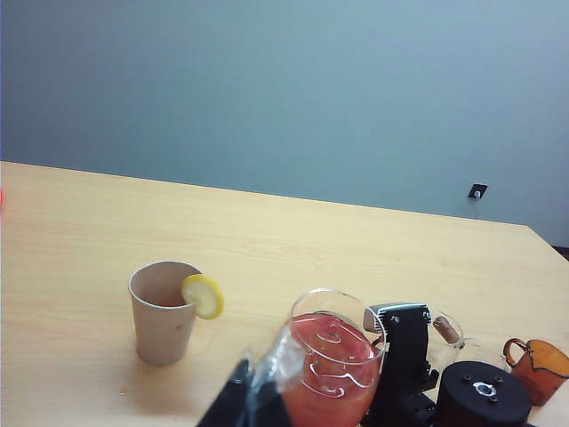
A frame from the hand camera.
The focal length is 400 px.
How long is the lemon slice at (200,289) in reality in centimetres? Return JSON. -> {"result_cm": 4.9}
